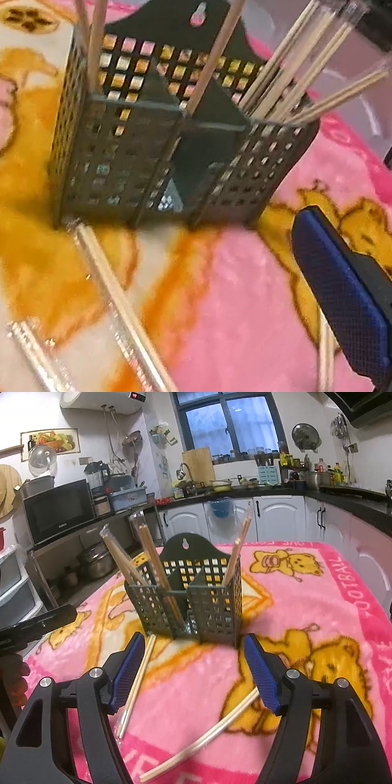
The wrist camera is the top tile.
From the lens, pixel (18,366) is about 18.5cm away.
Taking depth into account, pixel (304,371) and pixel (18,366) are 18.4cm apart.
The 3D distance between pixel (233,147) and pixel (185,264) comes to 9.0cm.
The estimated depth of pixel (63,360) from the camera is 19.8cm.
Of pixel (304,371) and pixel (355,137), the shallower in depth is pixel (304,371).
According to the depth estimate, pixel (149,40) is 25.9cm from the camera.
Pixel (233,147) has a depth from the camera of 26.4cm.
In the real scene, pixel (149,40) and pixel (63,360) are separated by 21.5cm, point to point.
